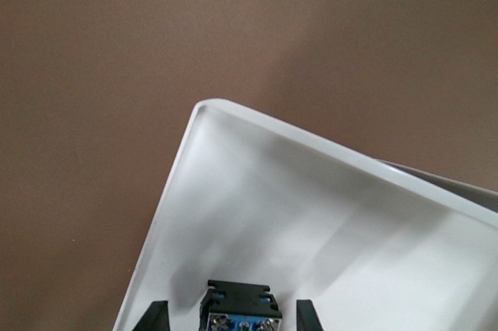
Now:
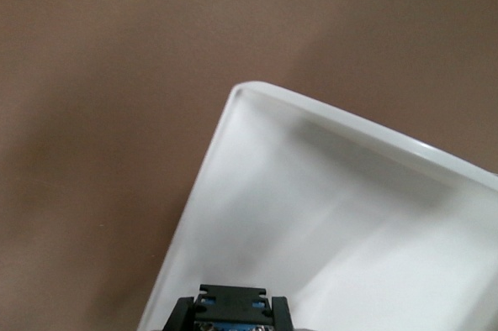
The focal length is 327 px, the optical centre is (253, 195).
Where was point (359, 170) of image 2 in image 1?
[333, 189]
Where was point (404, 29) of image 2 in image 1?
[382, 37]
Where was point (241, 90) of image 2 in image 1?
[204, 107]
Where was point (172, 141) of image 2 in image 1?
[145, 151]
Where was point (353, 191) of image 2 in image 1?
[327, 210]
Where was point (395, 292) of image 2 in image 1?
[373, 312]
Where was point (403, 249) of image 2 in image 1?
[380, 267]
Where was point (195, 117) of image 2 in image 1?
[169, 126]
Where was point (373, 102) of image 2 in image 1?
[352, 110]
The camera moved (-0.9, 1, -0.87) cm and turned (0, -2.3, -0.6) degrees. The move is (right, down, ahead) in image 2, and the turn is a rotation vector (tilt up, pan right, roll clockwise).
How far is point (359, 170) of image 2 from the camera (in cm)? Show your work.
Same point in image 1: (333, 189)
Lens distortion: small
Without the rotation = (333, 189) rotated by (0, 2.3, 0.6) degrees = (347, 190)
Parallax in y = 190 - 170 = 20 px
Pixels from centre = 190 - 195 = -5 px
Depth = (focal length * move down - pixels from centre * move ahead) / parallax = (327 * 1 - (-5) * (-0.87)) / 20 = (327 - 4.35) / 20 = 322.65 / 20 = 16.1 cm
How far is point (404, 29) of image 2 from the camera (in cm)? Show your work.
Same point in image 1: (382, 37)
Lens distortion: small
Without the rotation = (382, 37) rotated by (0, 2.3, 0.6) degrees = (399, 36)
Parallax in y = 36 - 29 = 7 px, too small to triangulate
Depth by eye ~ 29.0 cm
